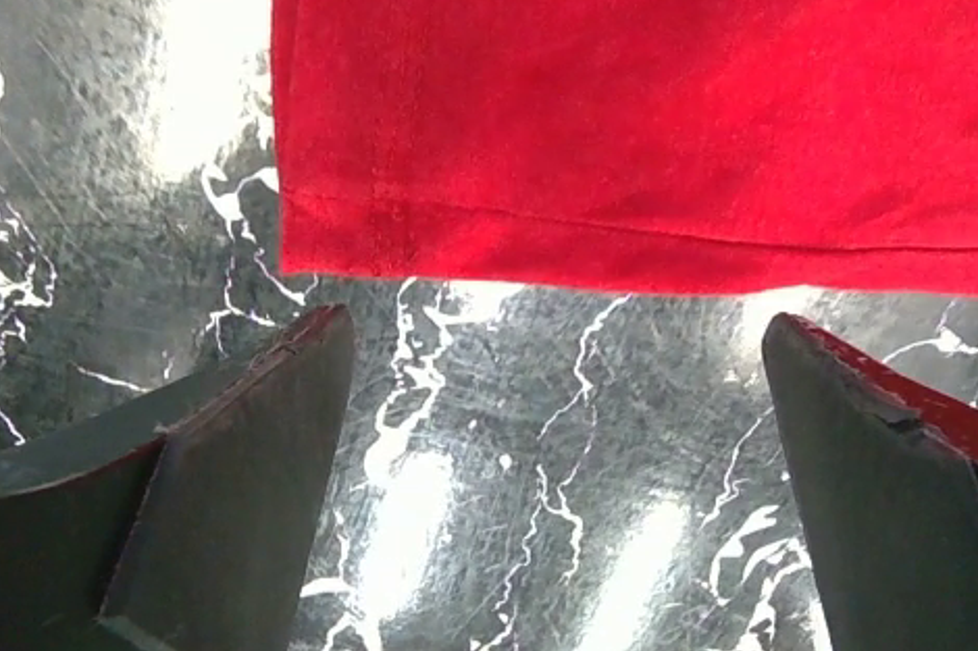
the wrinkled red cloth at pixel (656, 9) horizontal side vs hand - Right.
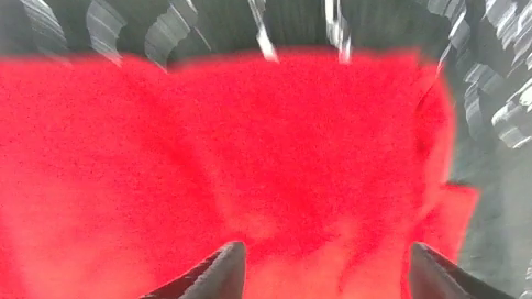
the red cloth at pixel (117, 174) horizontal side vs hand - Left.
